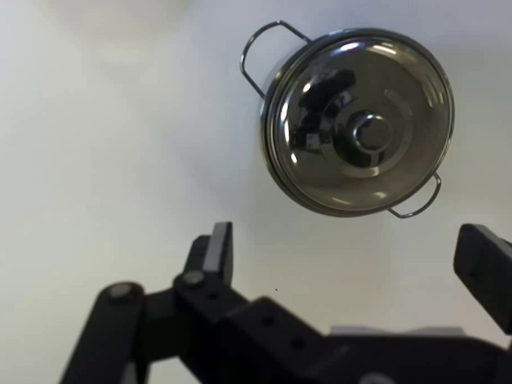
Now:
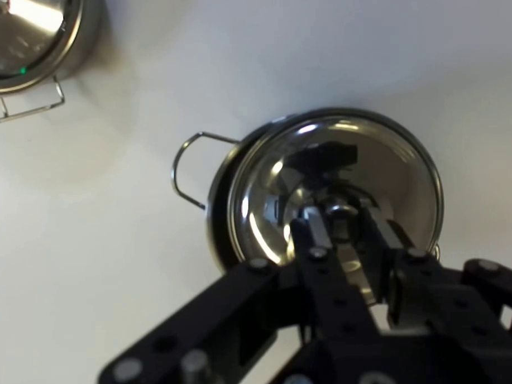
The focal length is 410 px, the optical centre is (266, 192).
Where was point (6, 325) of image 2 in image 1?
[7, 163]
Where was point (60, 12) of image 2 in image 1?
out of view
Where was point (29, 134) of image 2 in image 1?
out of view
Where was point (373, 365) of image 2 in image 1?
on the gripper
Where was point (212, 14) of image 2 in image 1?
out of view
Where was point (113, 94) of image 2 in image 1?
out of view
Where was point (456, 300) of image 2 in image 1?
on the gripper
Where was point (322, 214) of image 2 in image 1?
moved
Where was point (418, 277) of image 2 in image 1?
on the gripper
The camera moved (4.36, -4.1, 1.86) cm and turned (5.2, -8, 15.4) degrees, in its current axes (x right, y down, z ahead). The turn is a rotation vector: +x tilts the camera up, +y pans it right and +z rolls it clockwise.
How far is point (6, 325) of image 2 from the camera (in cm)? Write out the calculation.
Same point in image 1: (7, 163)
Lens distortion: small
With the camera's turn undone = (7, 163) rotated by (-5.2, 8, -15.4) degrees = (86, 258)
Disparity in x = 86 - 6 = 80 px
Pixels from centre = 86 - 266 = -180 px
Depth = (focal length · move right - pixels from centre · move ahead) / disparity = (410 · 4.36 - (-180) · 1.86) / 80 = (1787.6 - (-334.8)) / 80 = 2122.4 / 80 = 26.5 cm
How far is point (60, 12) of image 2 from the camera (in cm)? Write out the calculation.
Same point in image 1: out of view, so can't triangulate
Estimated depth ≈ 19.3 cm
